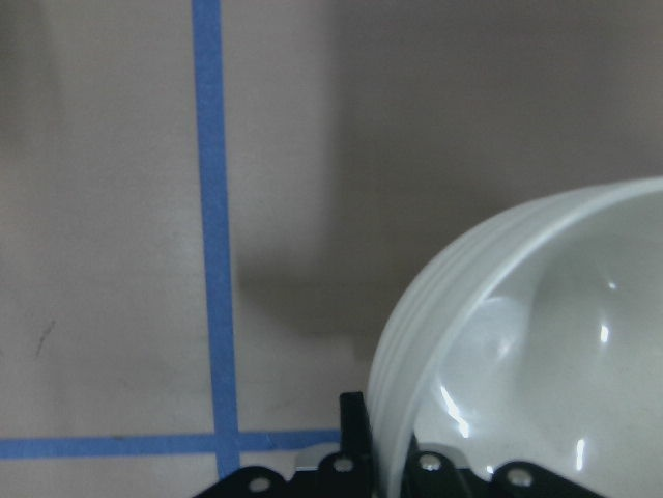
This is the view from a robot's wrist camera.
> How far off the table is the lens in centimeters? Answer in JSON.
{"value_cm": 18.8}
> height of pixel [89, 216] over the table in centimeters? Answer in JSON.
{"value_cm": 0.0}
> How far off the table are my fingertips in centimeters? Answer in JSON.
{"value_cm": 4.5}
